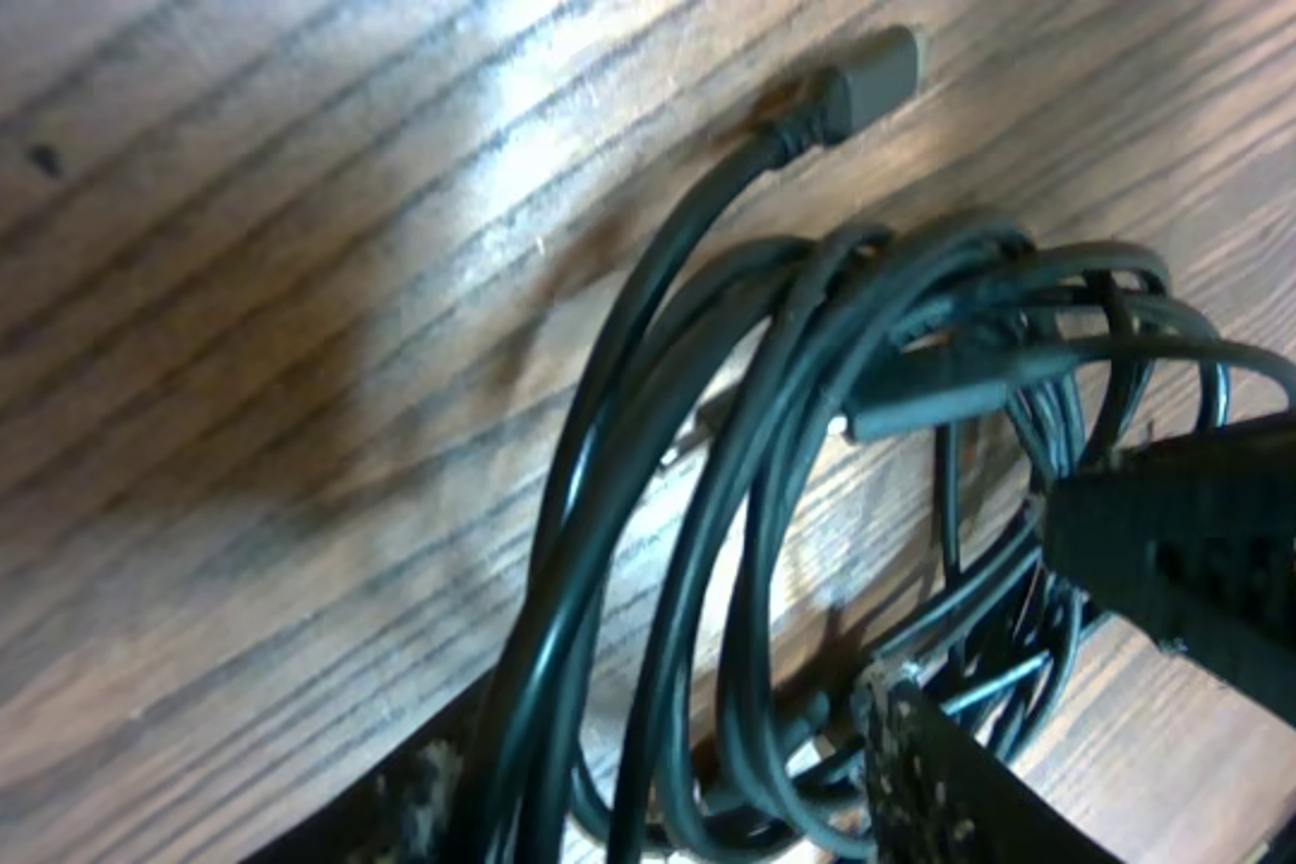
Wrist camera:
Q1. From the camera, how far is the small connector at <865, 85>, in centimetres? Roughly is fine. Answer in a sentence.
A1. The distance between the lens and the small connector at <865, 85> is 12 cm.

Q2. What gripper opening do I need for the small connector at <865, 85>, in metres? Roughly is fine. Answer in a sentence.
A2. The small connector at <865, 85> is roughly 0.01 m across.

